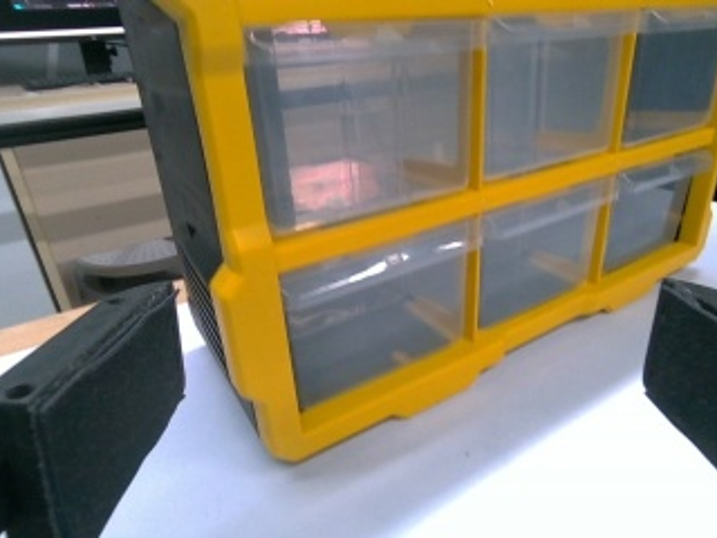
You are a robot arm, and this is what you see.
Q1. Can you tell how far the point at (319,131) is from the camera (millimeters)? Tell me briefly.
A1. From where the picture was taken, the point at (319,131) is about 199 mm away.

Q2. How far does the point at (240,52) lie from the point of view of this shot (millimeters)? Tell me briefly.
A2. From the lens, the point at (240,52) is about 163 mm away.

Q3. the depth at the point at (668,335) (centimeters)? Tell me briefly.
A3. In camera coordinates, the point at (668,335) has a depth of 8.6 cm.

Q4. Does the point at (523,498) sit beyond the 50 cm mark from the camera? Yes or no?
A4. No

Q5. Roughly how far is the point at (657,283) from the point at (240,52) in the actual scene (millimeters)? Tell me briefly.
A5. The distance of the point at (657,283) from the point at (240,52) is about 373 mm.

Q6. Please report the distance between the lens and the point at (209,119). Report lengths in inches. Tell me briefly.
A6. Along the camera's viewing axis, the point at (209,119) is 6.6 in out.

